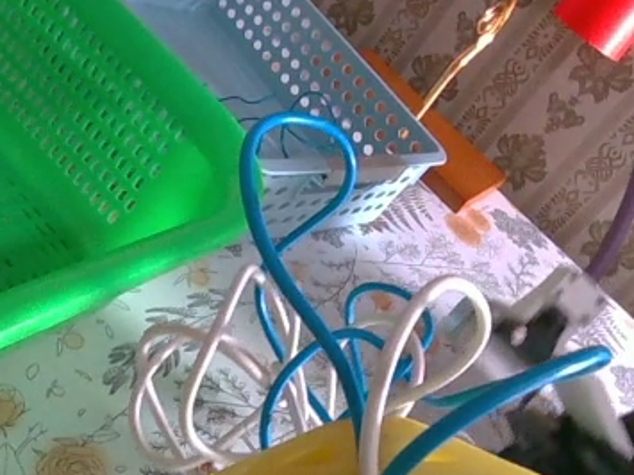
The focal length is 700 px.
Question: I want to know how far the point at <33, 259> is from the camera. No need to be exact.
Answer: About 14 in

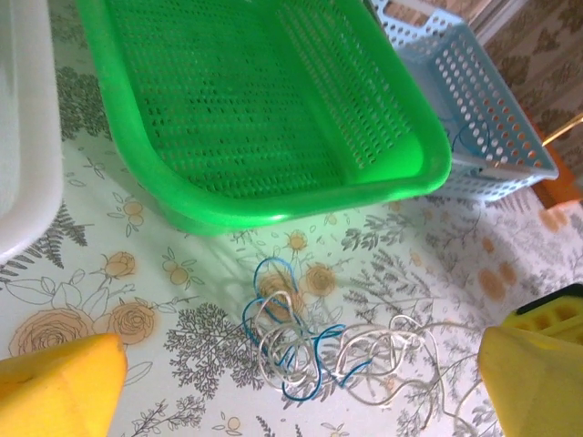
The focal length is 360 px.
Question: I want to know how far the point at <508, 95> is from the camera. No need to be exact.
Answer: About 18 in

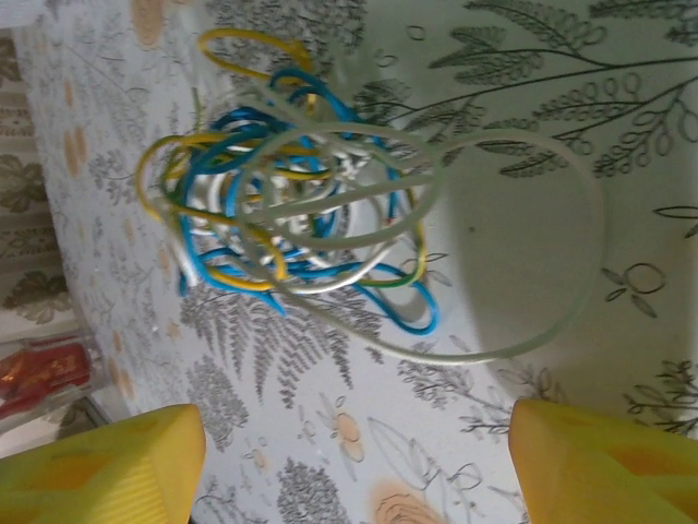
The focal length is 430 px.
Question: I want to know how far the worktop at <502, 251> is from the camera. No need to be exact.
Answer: About 4 in

